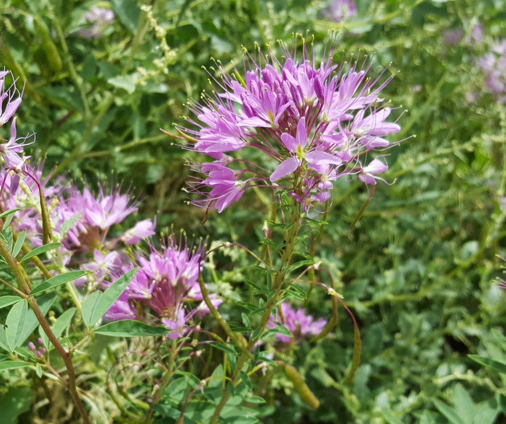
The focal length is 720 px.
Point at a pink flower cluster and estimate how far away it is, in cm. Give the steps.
Location: (288, 128)
Edge pixels: (187, 148), (390, 108)
Span in the image = √((390 − 187)² + (148 − 108)²) = 207 px
True span ≈ 8.9 cm
Depth = focal length × true span / span in the image = 720 × 8.9 / 207 = 31.0 cm
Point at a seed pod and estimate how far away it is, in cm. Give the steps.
Location: (49, 46)
Edge pixels: (38, 19), (58, 71)
Span in the image = √((58 − 38)² + (71 − 19)²) = 56 px
True span ≈ 3.5 cm
Depth = focal length × true span / span in the image = 720 × 3.5 / 56 = 45.0 cm
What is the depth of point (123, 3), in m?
0.44
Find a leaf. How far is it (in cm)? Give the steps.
Location: (131, 329)
Edge pixels: (94, 329), (169, 330)
Span in the image = √((169 − 94)² + (330 − 329)²) = 75 px
True span ≈ 3.1 cm
Depth = focal length × true span / span in the image = 720 × 3.1 / 75 = 29.8 cm
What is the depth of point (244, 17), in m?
0.49
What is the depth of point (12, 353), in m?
0.29
